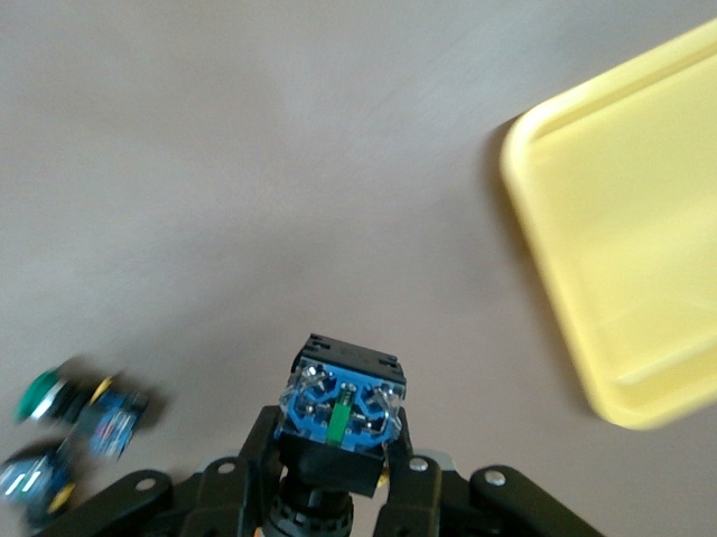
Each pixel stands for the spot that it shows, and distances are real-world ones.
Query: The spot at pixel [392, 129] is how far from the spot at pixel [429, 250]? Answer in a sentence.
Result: The Euclidean distance from the spot at pixel [429, 250] to the spot at pixel [392, 129] measures 9.3 cm.
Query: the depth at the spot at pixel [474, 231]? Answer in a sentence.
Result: The distance between the camera and the spot at pixel [474, 231] comes out to 32.8 cm.
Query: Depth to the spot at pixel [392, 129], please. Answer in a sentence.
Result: The spot at pixel [392, 129] has a depth from the camera of 31.0 cm.
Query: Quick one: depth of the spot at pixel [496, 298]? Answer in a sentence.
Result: As far as I can tell, the spot at pixel [496, 298] is 34.1 cm from the camera.
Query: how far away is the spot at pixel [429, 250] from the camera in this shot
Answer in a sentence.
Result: The scene depth at the spot at pixel [429, 250] is 33.0 cm.
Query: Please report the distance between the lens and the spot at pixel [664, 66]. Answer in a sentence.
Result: Seen from the camera, the spot at pixel [664, 66] lies at a depth of 29.0 cm.
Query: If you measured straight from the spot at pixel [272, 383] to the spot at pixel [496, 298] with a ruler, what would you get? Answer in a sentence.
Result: The distance separating the spot at pixel [272, 383] and the spot at pixel [496, 298] is roughly 19.0 cm.
